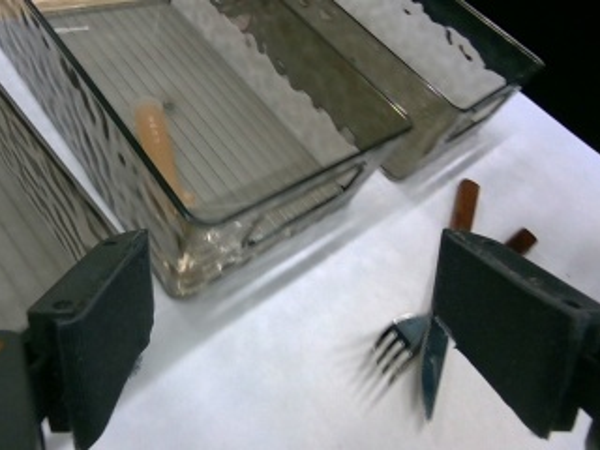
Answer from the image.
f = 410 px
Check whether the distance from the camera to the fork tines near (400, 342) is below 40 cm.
yes
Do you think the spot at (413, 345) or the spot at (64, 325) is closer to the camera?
spot at (64, 325)
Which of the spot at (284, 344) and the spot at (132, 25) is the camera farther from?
spot at (132, 25)
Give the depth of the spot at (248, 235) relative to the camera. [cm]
19
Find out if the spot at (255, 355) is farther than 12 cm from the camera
yes
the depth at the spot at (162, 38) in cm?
32
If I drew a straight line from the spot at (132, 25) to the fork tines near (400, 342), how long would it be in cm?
31
